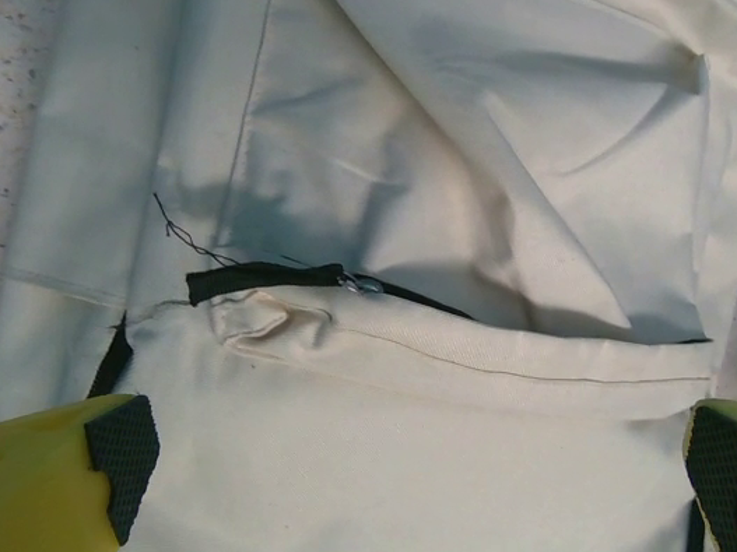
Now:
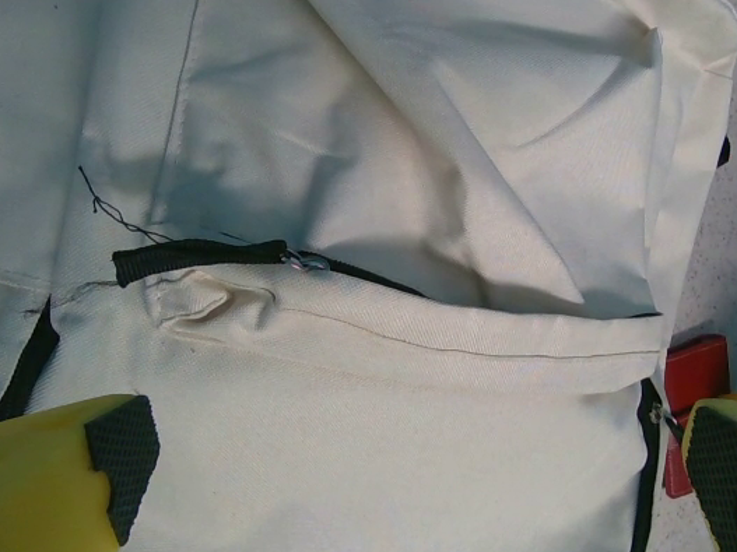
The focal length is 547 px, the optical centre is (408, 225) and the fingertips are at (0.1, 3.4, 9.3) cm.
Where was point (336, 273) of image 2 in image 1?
[389, 295]
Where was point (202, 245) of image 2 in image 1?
[265, 267]
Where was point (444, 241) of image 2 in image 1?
[492, 265]
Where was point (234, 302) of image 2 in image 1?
[292, 322]
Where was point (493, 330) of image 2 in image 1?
[540, 353]
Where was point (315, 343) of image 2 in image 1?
[368, 362]
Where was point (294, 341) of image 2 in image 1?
[348, 360]
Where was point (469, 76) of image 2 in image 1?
[517, 106]
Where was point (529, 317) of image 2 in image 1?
[575, 341]
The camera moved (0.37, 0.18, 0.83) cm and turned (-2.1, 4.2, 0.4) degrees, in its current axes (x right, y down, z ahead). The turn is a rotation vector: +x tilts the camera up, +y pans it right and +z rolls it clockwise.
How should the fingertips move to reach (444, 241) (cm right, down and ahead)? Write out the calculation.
Match in image 1: (492, 265)
Lens distortion: small
Without the rotation = (492, 265) rotated by (2.1, -4.2, -0.4) degrees = (451, 244)
Disparity in x = 451 - 444 = 7 px, too small to triangulate
Depth by eye ≈ 20.9 cm
Right of the camera = (x - centre x) · depth / focal length = (444 - 408) · 20.9 / 547 = 1.4 cm
Down from the camera = (y - centre y) · depth / focal length = (241 - 225) · 20.9 / 547 = 0.6 cm
From the fingertips = (right, down, depth) - fingertips = (1.4, 0.6, 20.9) - (0.1, 3.4, 9.3) = (1.3, -2.8, 11.6) cm
Between the fingers? no
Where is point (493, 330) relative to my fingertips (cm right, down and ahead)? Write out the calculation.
Match in image 1: (540, 353)
Lens distortion: small
Without the rotation = (540, 353) rotated by (2.1, -4.2, -0.4) degrees = (498, 330)
Disparity in x = 498 - 493 = 5 px, too small to triangulate
Depth by eye ≈ 20.0 cm
Right of the camera = (x - centre x) · depth / focal length = (493 - 408) · 20.0 / 547 = 3.1 cm
Down from the camera = (y - centre y) · depth / focal length = (330 - 225) · 20.0 / 547 = 3.8 cm
From the fingertips = (right, down, depth) - fingertips = (3.1, 3.8, 20.0) - (0.1, 3.4, 9.3) = (3.0, 0.4, 10.7) cm
Between the fingers? no
